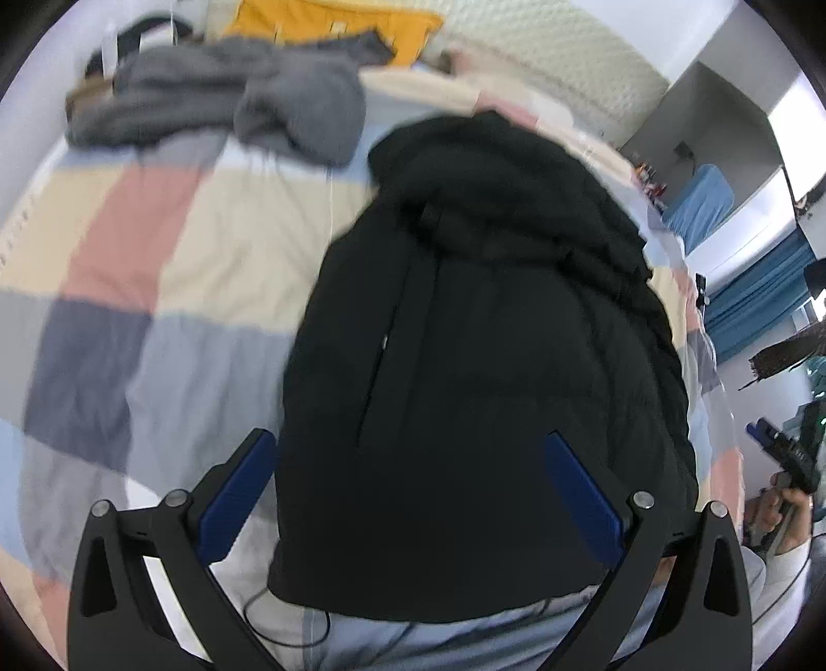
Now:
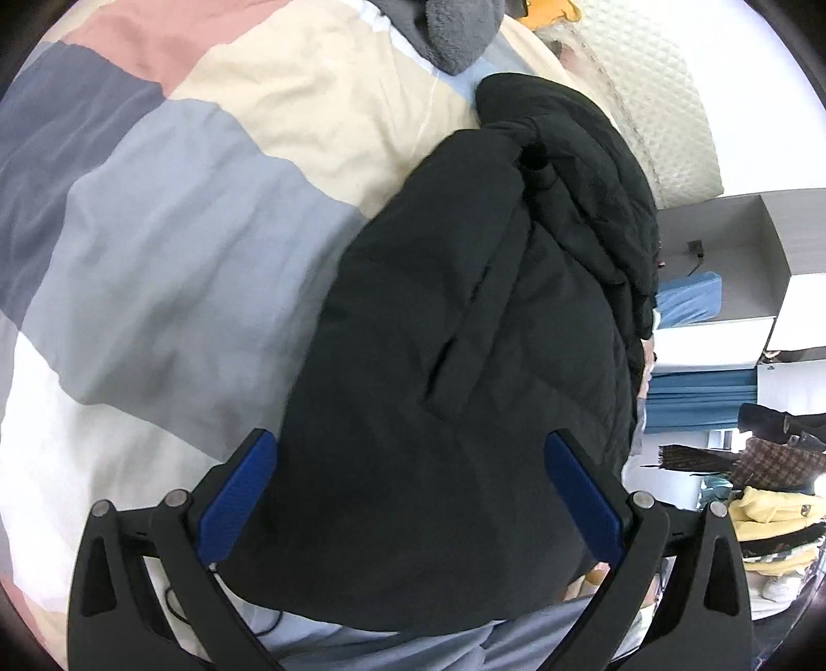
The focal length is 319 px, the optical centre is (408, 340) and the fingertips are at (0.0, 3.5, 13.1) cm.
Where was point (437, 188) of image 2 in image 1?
[325, 293]
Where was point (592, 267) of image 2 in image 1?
[529, 258]
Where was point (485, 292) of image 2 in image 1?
[391, 351]
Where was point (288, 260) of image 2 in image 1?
[264, 386]
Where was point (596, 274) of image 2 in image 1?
[540, 261]
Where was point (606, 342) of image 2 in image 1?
[559, 323]
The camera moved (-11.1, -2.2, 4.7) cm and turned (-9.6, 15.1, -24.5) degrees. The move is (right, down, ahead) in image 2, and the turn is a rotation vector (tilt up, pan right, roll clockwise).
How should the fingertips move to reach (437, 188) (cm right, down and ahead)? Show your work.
Same point in image 1: (325, 293)
Lens distortion: small
Without the rotation = (325, 293) rotated by (9.6, -15.1, 24.5) degrees = (267, 174)
Parallax in x = 267 - 437 = -170 px
Pixels from centre = 267 - 408 = -141 px
Depth = (focal length × move right - pixels from centre × move ahead) / parallax = (319 × (-11.1) - (-141) × 4.7) / (-170) = (-3540.9 - (-662.7)) / (-170) = -2878.2 / (-170) = 16.9 cm
Right of the camera ≈ 1.7 cm
Down from the camera ≈ -8.8 cm
Offset = (right, down, depth) - fingertips = (1.7, -8.8, 16.9) - (0.0, 3.5, 13.1) = (1.7, -12.3, 3.8) cm
Between the fingers? no
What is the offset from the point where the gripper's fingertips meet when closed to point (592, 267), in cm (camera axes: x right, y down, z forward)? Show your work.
Same point in image 1: (529, 258)
Lens distortion: too large to triangulate
Depth by eye ≈ 27.1 cm
Right of the camera ≈ 18.2 cm
Down from the camera ≈ -7.3 cm
Offset = (right, down, depth) - fingertips = (18.2, -7.3, 27.1) - (0.0, 3.5, 13.1) = (18.2, -10.8, 14.0) cm
Between the fingers? no
